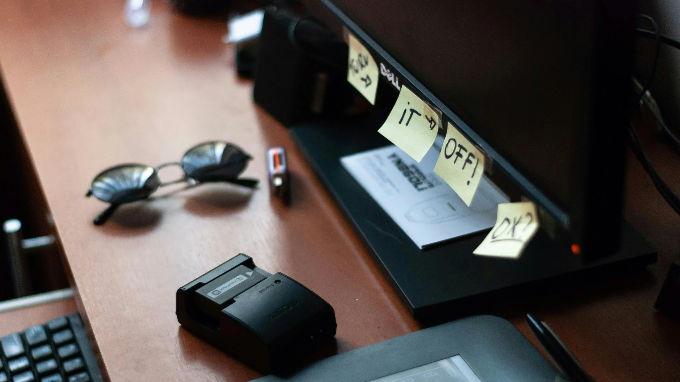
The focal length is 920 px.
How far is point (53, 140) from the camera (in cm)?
76.7
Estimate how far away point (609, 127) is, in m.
0.430
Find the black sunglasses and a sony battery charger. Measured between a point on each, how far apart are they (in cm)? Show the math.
Black sunglasses: pixel (150, 180), depth ≈ 67.9 cm
Sony battery charger: pixel (255, 315), depth ≈ 53.7 cm
Offset in the image plane ≈ 12.2 cm
Depth offset = 67.9 - 53.7 = 14.2 cm
Distance = √(offset in the image plane² + depth offset²) = √(12.2² + 14.2²) = 18.7 cm
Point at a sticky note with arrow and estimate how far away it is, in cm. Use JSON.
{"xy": [411, 124], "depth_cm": 57.1}
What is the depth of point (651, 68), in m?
0.718
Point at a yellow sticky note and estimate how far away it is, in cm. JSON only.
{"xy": [460, 164], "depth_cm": 53.1}
